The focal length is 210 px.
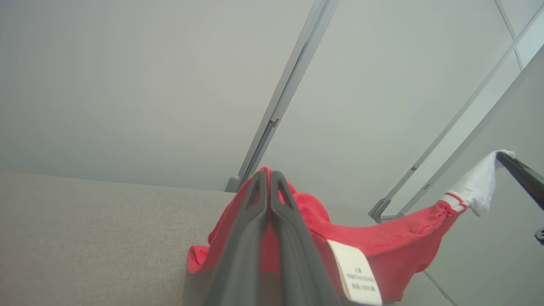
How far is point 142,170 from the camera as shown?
0.625m

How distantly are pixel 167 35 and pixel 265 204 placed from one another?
53.3cm

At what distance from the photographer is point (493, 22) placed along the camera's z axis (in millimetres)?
821

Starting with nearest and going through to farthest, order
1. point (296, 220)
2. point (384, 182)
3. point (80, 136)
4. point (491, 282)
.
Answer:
point (296, 220) → point (80, 136) → point (491, 282) → point (384, 182)

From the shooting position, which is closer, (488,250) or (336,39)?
(336,39)

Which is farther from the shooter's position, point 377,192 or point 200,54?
point 377,192

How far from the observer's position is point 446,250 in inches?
37.07

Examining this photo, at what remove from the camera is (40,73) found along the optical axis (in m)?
0.414

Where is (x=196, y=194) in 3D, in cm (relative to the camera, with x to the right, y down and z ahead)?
(-15.2, 9.8, 43.8)

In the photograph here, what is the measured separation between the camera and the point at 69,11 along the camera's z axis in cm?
38.3

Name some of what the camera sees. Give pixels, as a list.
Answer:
- garment (383, 246)

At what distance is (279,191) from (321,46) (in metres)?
0.665

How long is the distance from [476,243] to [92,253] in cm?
131.2

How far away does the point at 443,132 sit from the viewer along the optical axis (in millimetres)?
1096

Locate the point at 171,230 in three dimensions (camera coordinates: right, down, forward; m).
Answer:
(-0.155, 0.133, 0.332)

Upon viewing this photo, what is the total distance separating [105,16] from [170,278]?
1.644 ft

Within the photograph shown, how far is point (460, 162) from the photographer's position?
3.364ft

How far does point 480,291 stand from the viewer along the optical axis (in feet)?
2.678
